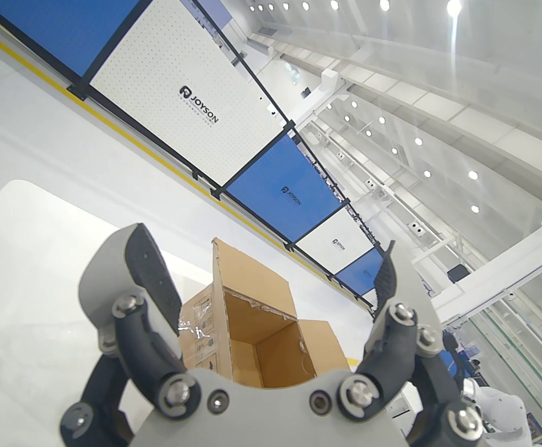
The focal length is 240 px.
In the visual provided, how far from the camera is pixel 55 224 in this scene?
1.502 feet

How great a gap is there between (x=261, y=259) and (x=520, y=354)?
6889 mm

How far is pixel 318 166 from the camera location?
118.97 inches

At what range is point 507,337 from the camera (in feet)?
17.64

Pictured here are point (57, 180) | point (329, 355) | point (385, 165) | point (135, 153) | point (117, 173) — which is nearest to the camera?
point (329, 355)

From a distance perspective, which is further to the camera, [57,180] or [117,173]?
[117,173]

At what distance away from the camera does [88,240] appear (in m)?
0.49

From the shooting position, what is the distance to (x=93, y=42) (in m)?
1.73

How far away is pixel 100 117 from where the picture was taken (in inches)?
77.61

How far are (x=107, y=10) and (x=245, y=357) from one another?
7.902 ft

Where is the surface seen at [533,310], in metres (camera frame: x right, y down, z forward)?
(6.254, 2.061, 5.235)

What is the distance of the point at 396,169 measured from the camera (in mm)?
7368

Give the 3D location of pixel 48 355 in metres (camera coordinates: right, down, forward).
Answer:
(-0.321, 0.191, 0.322)

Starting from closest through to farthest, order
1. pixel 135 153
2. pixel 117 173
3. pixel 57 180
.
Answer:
pixel 57 180 < pixel 117 173 < pixel 135 153

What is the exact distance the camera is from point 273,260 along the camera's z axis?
3.03 metres

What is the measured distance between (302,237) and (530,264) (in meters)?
4.25

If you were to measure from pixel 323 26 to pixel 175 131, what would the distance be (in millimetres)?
6865

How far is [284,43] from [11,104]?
840.6cm

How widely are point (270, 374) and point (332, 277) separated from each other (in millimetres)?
3981

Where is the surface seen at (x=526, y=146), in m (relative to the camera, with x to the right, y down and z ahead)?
(4.905, -1.486, 4.335)

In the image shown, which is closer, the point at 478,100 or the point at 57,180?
the point at 57,180

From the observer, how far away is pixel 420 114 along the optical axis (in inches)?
240.09

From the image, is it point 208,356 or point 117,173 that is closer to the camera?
point 208,356
